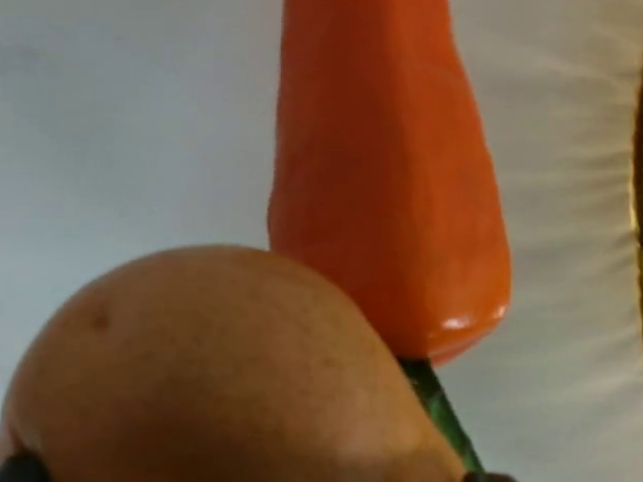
Pixel (500, 51) vs pixel (329, 372): how much deeper into the scene is the first? Use mm. Format: JSON
Answer: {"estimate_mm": 135}
If you measured from the camera, how much farther would pixel (623, 89) be than pixel (406, 440)? Use mm. Format: JSON
Answer: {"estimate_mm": 141}
What's the as-the-crow-flies distance from pixel (386, 408) to pixel (334, 422)? Use mm. Format: JSON
Answer: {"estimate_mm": 8}
How far off is pixel (386, 408) from whoever took this picture? Use mm. Format: JSON
Answer: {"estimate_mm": 104}
distance camera pixel (526, 224)
Use mm. Format: JSON
Answer: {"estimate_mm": 241}
Pixel (334, 422) is how far from the camera? Use mm. Format: JSON
Answer: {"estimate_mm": 98}
From pixel (406, 440), how far is pixel (623, 89)? Use mm. Format: JSON
Answer: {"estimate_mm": 166}
